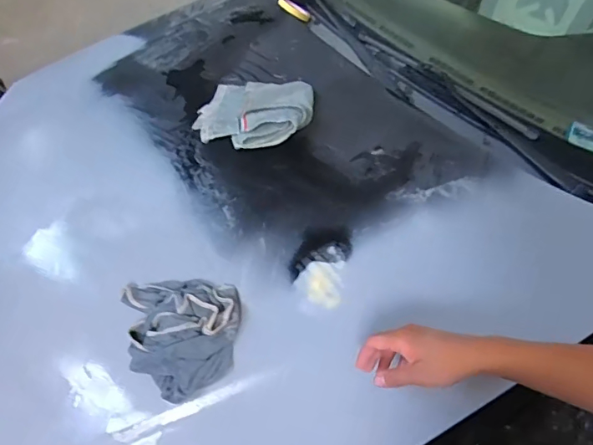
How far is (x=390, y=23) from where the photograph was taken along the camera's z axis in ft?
4.06

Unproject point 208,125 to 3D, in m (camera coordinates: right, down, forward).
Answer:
(-0.182, -0.201, 0.964)

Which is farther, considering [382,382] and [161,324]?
[161,324]

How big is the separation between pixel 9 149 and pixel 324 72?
0.74 metres

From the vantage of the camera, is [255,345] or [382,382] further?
[255,345]

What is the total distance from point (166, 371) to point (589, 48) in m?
1.47

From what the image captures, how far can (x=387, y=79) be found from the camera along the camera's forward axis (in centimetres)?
107.5

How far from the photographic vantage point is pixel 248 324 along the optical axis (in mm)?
697

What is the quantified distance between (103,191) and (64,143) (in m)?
0.21

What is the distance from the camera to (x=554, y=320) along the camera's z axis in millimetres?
715

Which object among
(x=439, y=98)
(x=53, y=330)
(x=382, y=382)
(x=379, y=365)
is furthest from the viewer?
(x=439, y=98)

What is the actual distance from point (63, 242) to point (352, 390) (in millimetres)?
581

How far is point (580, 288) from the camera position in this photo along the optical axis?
734 mm

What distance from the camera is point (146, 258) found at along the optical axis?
2.712ft

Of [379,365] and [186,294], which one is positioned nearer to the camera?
[379,365]

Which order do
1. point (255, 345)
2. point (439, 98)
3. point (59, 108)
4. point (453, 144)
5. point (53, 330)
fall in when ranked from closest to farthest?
point (255, 345)
point (53, 330)
point (453, 144)
point (439, 98)
point (59, 108)

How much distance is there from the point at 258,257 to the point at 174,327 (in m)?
0.18

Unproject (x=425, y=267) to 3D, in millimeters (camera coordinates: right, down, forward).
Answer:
(212, 73, 766)

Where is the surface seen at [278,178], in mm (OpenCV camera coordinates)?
(-33, -81, 864)

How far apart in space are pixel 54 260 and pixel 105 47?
748mm

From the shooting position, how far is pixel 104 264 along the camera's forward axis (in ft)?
2.73

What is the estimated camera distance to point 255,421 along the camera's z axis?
0.65 meters

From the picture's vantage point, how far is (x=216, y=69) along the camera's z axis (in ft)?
3.67
